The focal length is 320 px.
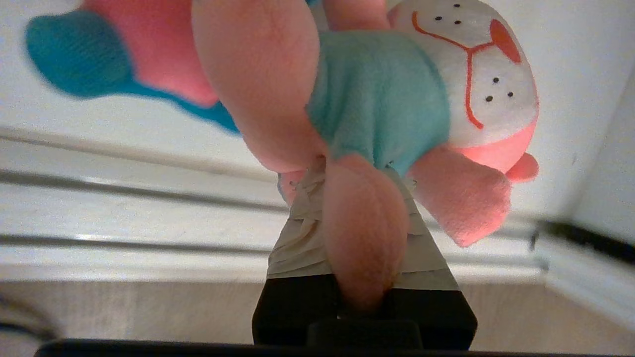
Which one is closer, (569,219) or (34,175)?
(34,175)

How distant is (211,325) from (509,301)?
0.540 m

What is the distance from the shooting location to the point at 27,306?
29.0 cm

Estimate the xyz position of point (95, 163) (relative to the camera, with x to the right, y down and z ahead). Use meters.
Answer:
(-0.161, -0.013, 0.234)

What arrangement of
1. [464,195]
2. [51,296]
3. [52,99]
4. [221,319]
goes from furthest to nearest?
[221,319], [51,296], [52,99], [464,195]

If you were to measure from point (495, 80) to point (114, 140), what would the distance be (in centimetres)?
24.6

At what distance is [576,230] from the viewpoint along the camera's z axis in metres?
0.463

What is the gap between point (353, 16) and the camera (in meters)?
0.152

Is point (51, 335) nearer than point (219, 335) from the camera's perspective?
Yes

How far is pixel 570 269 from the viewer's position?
0.438 meters

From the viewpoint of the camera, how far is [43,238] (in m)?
0.231

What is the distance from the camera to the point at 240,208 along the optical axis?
0.292 metres

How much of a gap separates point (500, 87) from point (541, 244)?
0.410 meters

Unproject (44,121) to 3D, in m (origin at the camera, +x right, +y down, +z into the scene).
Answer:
(-0.180, -0.040, 0.213)

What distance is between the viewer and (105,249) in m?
0.251

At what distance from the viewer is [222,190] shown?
0.280 meters

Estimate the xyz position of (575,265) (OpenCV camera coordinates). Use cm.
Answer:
(34.8, 11.4, 42.9)

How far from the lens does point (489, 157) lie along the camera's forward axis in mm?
167

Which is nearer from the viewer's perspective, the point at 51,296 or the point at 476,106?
the point at 476,106

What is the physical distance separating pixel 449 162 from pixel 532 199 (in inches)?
14.98

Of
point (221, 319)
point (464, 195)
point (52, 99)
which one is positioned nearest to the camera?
point (464, 195)

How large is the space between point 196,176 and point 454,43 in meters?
0.211

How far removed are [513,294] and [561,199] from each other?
23.2cm
